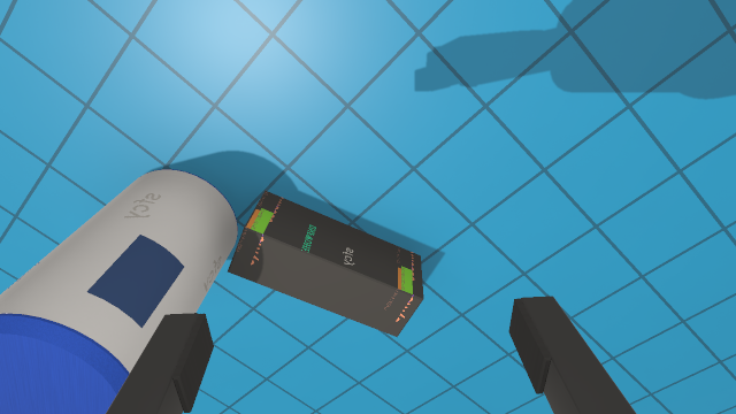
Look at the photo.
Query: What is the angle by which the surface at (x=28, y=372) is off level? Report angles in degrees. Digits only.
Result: 0
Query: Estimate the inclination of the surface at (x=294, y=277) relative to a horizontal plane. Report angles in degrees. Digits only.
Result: 0
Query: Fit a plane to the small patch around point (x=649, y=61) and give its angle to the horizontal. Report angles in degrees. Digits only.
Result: 0
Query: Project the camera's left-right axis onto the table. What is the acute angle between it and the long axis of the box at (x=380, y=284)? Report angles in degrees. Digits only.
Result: 25
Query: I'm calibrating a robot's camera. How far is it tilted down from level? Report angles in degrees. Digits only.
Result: 60
